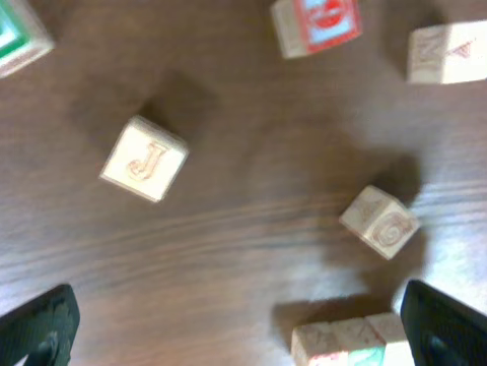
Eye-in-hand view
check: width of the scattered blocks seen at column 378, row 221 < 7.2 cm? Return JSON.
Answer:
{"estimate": true}
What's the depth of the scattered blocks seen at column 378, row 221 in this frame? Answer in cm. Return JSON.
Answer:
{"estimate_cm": 20.0}
